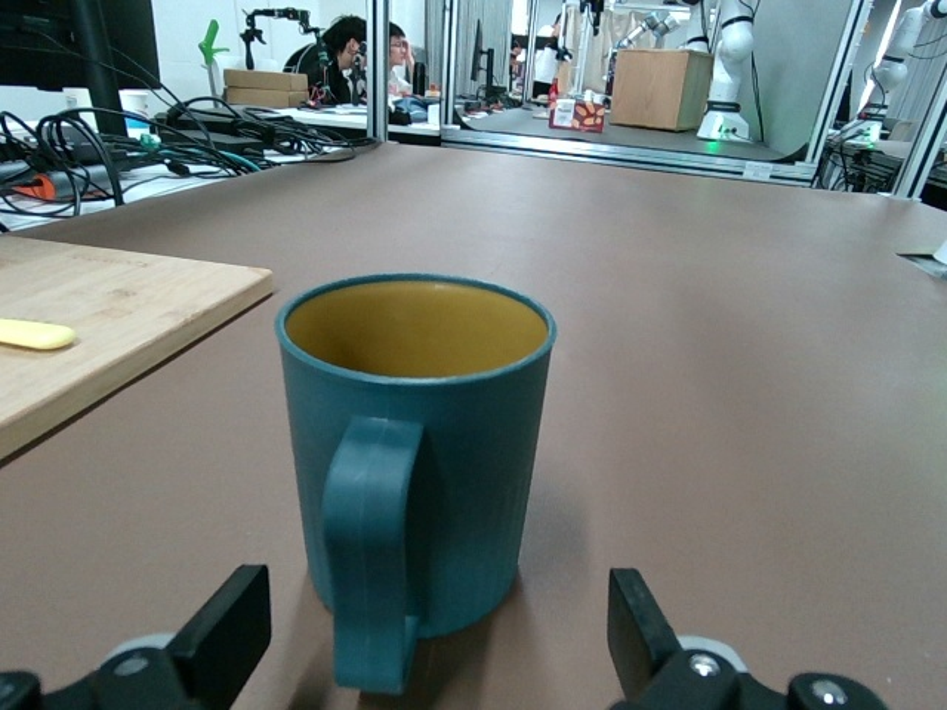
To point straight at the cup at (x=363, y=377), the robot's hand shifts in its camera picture up.
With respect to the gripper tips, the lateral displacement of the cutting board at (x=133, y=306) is 20.6 centimetres left.
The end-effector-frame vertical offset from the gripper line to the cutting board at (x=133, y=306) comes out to 7.9 centimetres up.
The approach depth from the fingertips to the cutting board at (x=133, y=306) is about 20.0 centimetres.
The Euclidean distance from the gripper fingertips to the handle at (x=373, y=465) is 5.7 centimetres.
